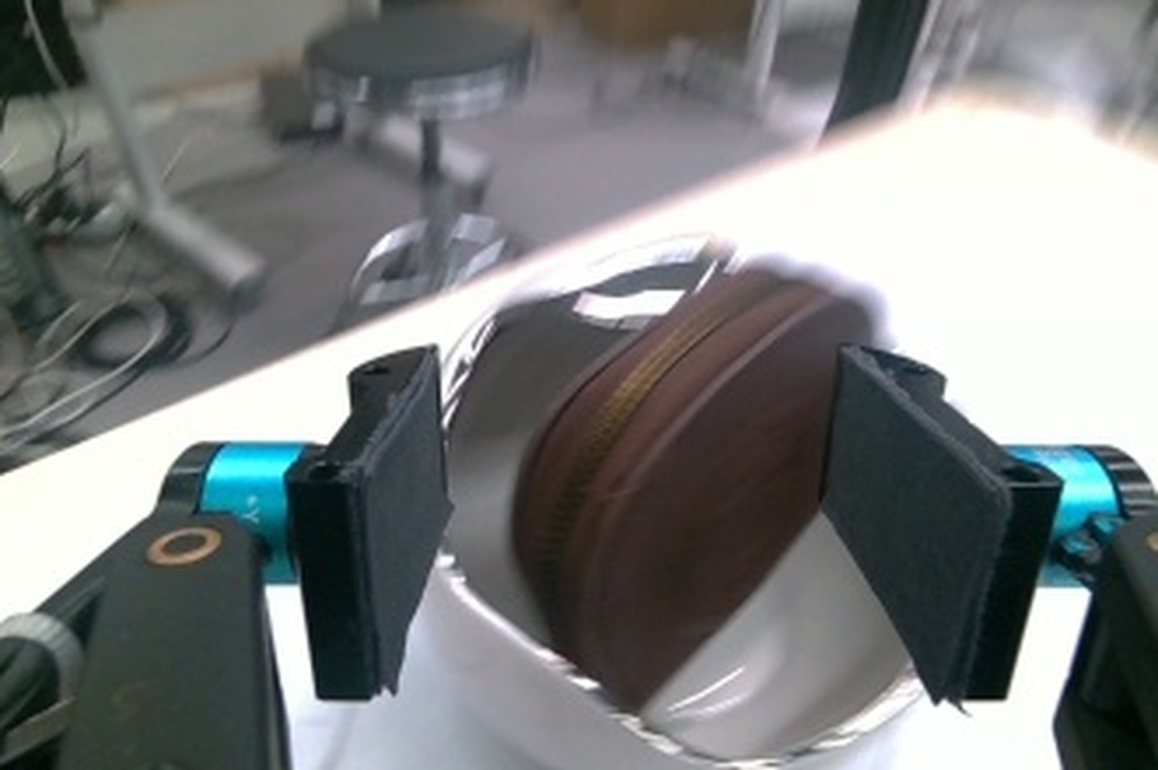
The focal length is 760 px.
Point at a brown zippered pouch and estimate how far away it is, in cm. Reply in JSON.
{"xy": [669, 470], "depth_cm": 14.3}
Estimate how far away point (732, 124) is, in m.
2.111
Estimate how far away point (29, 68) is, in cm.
207.3
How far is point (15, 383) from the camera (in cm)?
123.6
